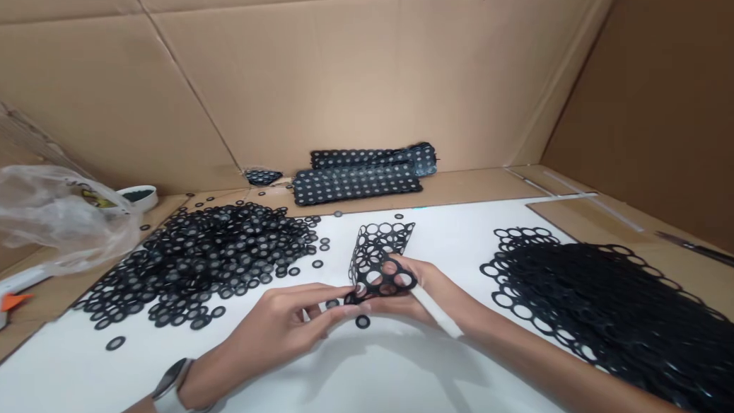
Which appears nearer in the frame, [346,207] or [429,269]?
[429,269]

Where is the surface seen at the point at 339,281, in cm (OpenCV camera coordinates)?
(-4.4, 15.6, 35.6)

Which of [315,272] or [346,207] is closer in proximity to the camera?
[315,272]

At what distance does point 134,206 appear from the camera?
456 millimetres

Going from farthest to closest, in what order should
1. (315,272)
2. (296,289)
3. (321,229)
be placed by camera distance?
(321,229)
(315,272)
(296,289)

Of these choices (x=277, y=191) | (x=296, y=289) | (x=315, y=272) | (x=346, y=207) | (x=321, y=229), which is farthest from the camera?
(x=277, y=191)

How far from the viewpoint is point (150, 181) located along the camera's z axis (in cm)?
54.6

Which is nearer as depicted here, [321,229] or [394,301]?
[394,301]

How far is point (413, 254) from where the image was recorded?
0.405 m

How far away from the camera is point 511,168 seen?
0.675m

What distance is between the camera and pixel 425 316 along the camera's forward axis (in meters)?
0.240

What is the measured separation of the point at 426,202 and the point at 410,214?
0.203 feet

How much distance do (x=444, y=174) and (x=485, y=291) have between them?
400 millimetres

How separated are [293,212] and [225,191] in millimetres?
239

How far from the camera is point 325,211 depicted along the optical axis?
50.2cm

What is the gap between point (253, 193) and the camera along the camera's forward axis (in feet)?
1.888

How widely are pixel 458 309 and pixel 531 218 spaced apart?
35.0 centimetres

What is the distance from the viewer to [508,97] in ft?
1.642

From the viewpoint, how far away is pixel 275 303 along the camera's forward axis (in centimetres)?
22.5

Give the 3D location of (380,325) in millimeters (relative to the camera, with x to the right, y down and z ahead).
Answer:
(17, 201, 298)

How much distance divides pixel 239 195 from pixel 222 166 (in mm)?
105

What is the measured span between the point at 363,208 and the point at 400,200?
9.4cm

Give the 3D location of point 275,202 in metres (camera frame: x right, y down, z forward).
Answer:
(-0.225, -0.012, 0.536)
